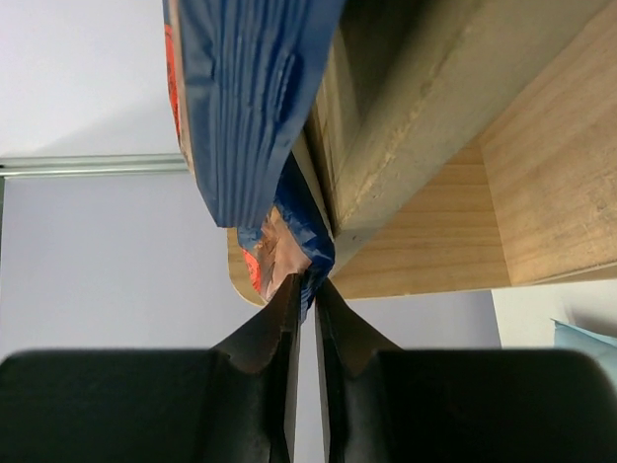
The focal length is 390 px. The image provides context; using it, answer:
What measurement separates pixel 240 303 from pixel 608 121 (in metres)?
0.619

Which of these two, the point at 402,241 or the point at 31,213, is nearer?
the point at 402,241

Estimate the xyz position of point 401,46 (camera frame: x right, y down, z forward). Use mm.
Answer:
(15, -29, 60)

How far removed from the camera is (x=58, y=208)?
2.424 feet

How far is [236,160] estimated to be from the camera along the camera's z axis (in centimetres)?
7.4

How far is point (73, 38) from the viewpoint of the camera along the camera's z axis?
0.453 meters

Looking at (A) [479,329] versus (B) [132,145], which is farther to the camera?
(A) [479,329]

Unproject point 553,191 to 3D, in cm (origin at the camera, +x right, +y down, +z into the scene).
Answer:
(19.8, -3.3, 30.7)

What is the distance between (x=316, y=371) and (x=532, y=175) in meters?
0.524

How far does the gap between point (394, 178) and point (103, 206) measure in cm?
78.6

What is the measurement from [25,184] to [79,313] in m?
0.276

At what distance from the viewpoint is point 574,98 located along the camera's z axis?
11.15 inches

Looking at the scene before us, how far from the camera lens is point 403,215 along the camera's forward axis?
0.372 meters

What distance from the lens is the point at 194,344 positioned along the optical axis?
709 millimetres

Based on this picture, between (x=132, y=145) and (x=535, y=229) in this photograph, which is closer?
(x=535, y=229)

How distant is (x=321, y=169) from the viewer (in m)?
0.120

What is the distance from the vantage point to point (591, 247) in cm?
27.4

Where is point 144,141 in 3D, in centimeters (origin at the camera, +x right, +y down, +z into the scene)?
(-29.8, -16.3, 70.3)

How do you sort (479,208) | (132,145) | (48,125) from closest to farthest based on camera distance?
(479,208) < (48,125) < (132,145)

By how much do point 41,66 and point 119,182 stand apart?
0.973ft

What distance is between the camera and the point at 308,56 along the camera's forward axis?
0.162 ft

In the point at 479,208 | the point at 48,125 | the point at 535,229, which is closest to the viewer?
the point at 535,229

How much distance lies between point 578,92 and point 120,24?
1.506 ft
